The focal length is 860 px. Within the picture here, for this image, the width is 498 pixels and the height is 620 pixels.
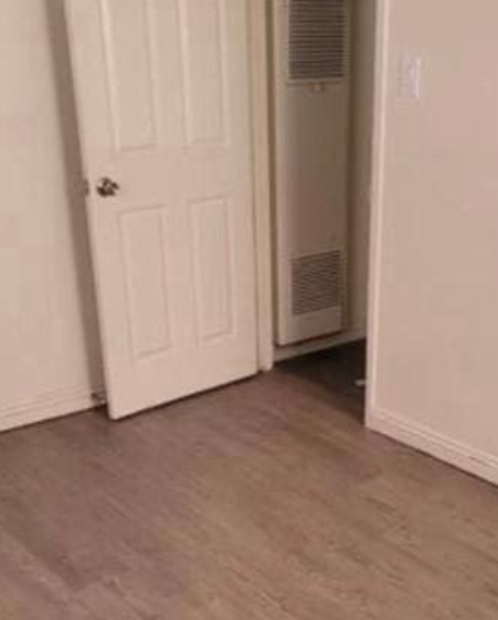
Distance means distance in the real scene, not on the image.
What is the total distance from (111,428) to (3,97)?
48.9 inches

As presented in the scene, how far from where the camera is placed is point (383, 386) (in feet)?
10.5

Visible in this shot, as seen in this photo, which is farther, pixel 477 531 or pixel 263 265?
pixel 263 265

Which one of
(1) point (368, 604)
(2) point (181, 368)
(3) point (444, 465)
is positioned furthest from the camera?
(2) point (181, 368)

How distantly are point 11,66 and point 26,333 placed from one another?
0.95m

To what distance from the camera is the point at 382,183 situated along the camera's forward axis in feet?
9.89

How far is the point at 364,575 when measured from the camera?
93.8 inches

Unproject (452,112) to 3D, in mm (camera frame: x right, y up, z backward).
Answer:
(645, 622, -2745)

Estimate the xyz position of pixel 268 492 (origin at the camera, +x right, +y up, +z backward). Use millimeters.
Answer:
(65, -610, -2855)

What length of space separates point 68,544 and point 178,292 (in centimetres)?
118

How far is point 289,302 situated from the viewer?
393 cm

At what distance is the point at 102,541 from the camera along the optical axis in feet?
8.57

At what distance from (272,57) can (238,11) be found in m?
0.28

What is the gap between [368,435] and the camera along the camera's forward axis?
3253 mm

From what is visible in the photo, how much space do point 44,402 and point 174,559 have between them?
116 cm

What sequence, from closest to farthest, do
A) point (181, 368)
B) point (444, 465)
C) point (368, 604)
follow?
point (368, 604), point (444, 465), point (181, 368)

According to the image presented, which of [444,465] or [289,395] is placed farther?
[289,395]

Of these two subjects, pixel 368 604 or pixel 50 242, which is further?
pixel 50 242

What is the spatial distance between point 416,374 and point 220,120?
1.24 meters

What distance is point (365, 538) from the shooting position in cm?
256

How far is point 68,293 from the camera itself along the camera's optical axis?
11.2 ft

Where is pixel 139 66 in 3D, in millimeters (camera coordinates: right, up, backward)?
(-375, 847, -3161)

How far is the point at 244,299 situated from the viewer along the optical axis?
369 centimetres
